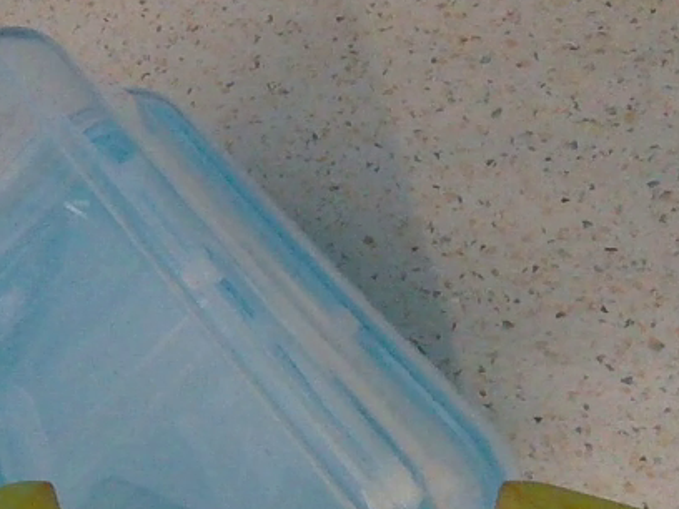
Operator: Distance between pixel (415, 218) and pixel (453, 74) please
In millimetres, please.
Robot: 55 mm
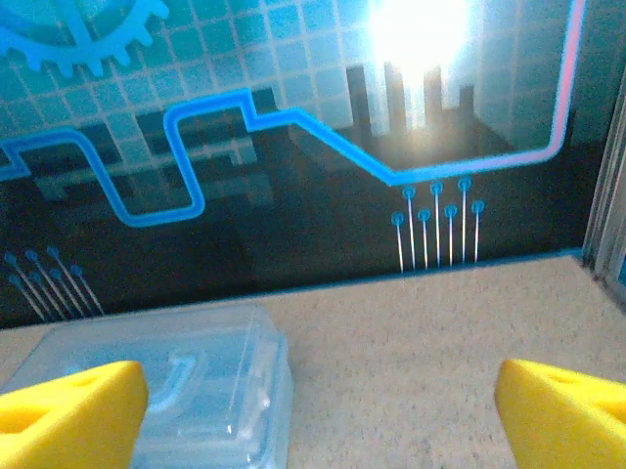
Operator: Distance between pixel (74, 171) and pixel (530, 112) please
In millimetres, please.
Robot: 584 mm
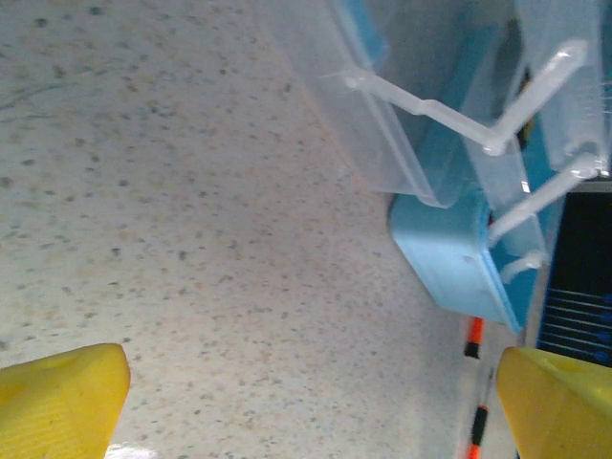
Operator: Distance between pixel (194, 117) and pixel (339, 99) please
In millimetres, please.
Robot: 75 mm
